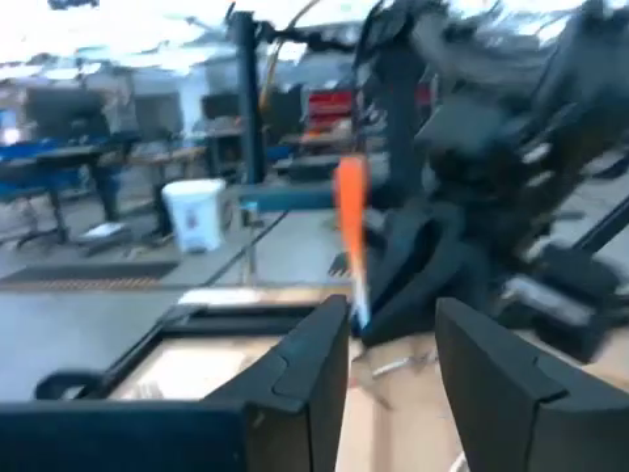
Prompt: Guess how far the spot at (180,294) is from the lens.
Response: 10 feet, roughly.

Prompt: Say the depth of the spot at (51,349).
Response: Approximately 8 feet.

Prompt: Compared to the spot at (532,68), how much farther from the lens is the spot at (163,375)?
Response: Around 1 foot, I think.

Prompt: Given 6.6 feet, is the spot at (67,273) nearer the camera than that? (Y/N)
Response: N

